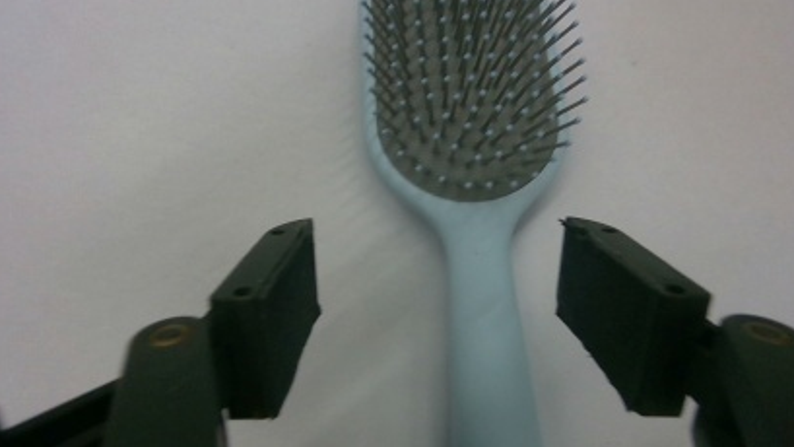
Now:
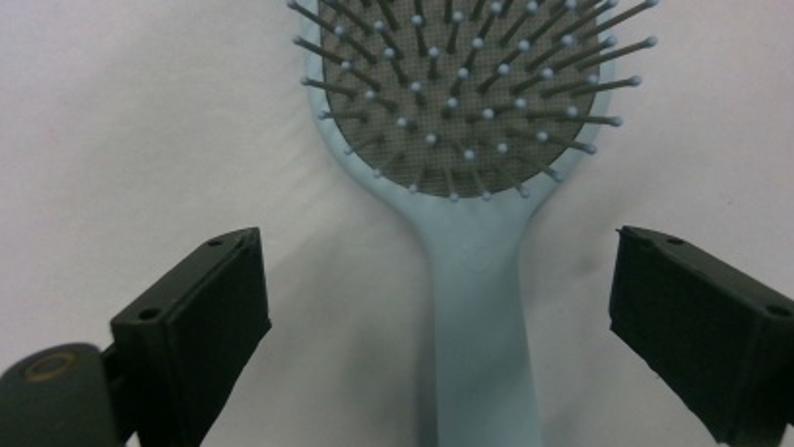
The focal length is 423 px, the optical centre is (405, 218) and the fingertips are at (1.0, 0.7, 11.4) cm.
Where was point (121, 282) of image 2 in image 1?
[200, 276]
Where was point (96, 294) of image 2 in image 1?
[177, 284]
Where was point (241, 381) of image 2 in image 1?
[302, 361]
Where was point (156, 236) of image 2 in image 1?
[232, 238]
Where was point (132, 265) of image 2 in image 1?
[211, 261]
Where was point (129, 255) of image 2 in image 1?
[209, 253]
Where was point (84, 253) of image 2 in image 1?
[173, 251]
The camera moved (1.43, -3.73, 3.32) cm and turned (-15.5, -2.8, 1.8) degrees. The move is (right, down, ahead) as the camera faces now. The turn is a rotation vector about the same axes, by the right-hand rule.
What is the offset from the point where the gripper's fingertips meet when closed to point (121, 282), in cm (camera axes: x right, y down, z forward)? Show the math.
Match in image 1: (200, 276)
Lens distortion: small
Without the rotation = (200, 276) rotated by (15.5, 2.8, -1.8) degrees = (226, 167)
Shift in y = 167 - 282 = -115 px
Pixels from centre = 167 - 218 = -51 px
Depth = (focal length × move down - pixels from centre × move ahead) / shift = (423 × (-3.73) - (-51) × 3.32) / (-115) = (-1577.79 - (-169.32)) / (-115) = -1408.47 / (-115) = 12.2 cm
Right of the camera = (x - centre x) × depth / focal length = (121 - 405) × 12.2 / 423 = -8.2 cm
Down from the camera = (y - centre y) × depth / focal length = (282 - 218) × 12.2 / 423 = 1.8 cm
Offset = (right, down, depth) - fingertips = (-8.2, 1.8, 12.2) - (1.0, 0.7, 11.4) = (-9.2, 1.1, 0.8) cm
Between the fingers? no
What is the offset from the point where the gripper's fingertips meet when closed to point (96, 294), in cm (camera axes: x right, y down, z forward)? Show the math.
Match in image 1: (177, 284)
Lens distortion: small
Without the rotation = (177, 284) rotated by (15.5, 2.8, -1.8) degrees = (205, 175)
Shift in y = 175 - 294 = -119 px
Pixels from centre = 175 - 218 = -43 px
Depth = (focal length × move down - pixels from centre × move ahead) / shift = (423 × (-3.73) - (-43) × 3.32) / (-119) = (-1577.79 - (-142.76)) / (-119) = -1435.03 / (-119) = 12.1 cm
Right of the camera ≈ -9.0 cm
Down from the camera ≈ 2.2 cm
Offset = (right, down, depth) - fingertips = (-9.0, 2.2, 12.1) - (1.0, 0.7, 11.4) = (-10.0, 1.5, 0.7) cm
Between the fingers? no
